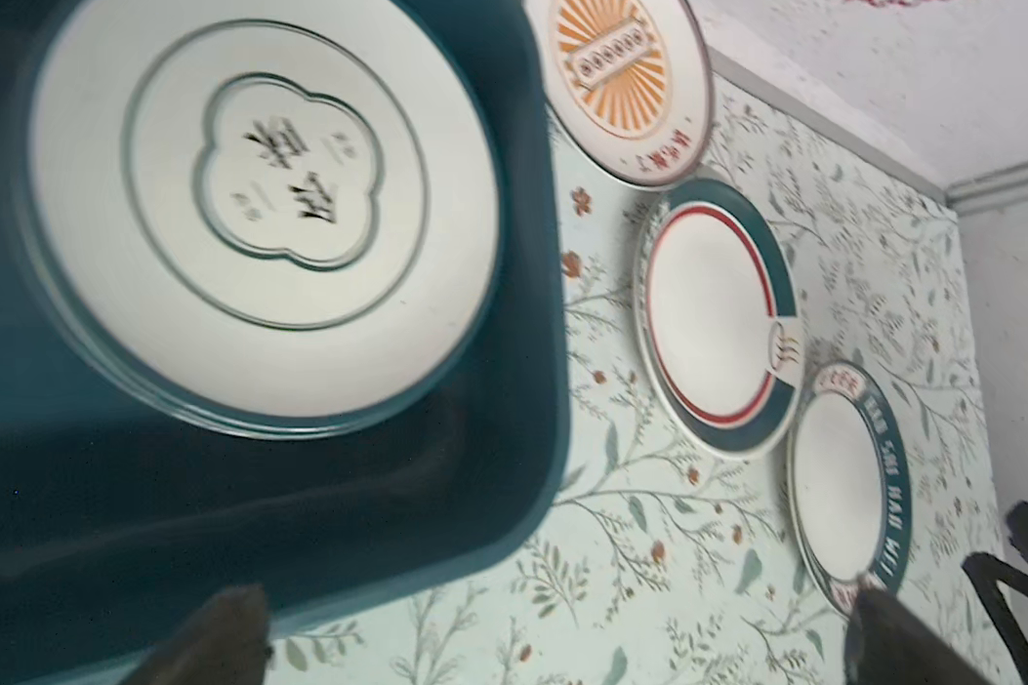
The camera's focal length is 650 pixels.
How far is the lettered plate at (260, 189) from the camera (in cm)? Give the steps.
Real span ≈ 16.9 cm
Opposite edges: (24, 173), (497, 198)
Span in pixels = sqrt((497 - 24)^2 + (198 - 173)^2) = 474 px
Depth = focal length * real span / span in pixels = 650 * 16.9 / 474 = 23.2 cm
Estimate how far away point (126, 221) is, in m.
0.210
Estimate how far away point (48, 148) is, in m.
0.194
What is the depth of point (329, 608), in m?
0.205
